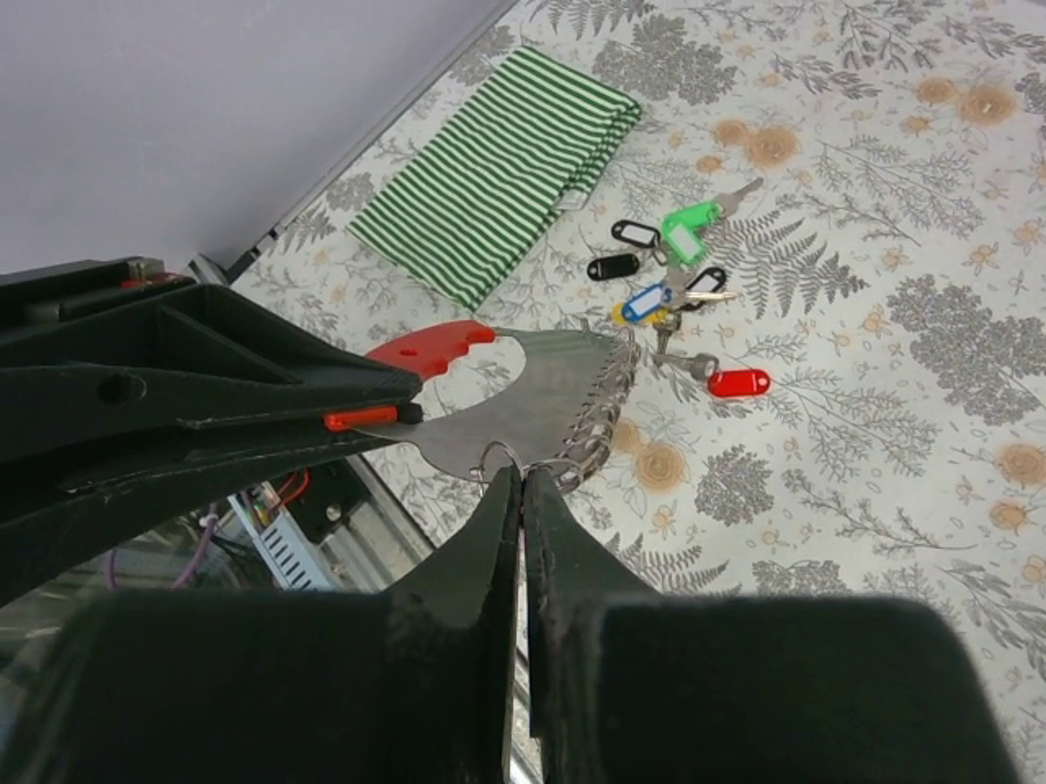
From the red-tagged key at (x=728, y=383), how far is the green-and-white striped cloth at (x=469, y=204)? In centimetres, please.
Approximately 31.7 cm

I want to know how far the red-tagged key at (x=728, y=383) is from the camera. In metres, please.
Approximately 0.515 m

